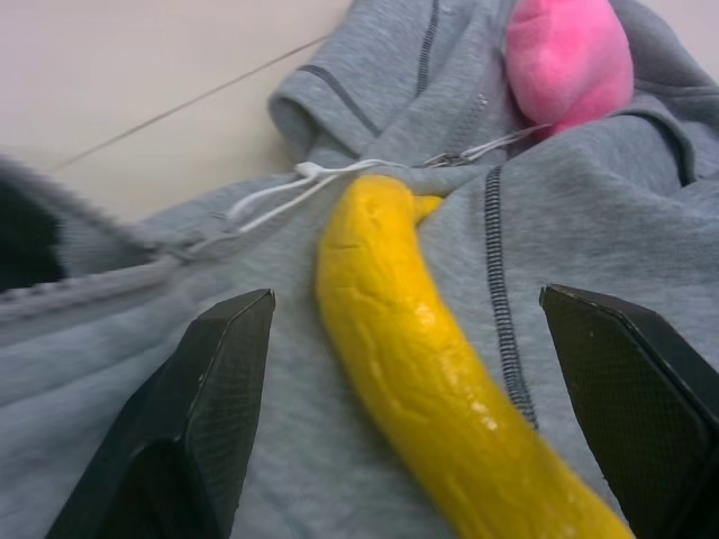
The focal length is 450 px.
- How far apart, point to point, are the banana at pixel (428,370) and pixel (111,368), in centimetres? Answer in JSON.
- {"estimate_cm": 6.3}
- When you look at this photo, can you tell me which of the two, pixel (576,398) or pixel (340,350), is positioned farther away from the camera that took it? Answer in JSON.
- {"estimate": "pixel (340,350)"}
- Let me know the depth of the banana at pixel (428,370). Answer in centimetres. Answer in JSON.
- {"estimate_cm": 9.8}
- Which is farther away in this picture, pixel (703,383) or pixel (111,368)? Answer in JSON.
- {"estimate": "pixel (111,368)"}
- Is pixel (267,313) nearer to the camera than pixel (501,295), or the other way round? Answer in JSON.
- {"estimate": "pixel (267,313)"}
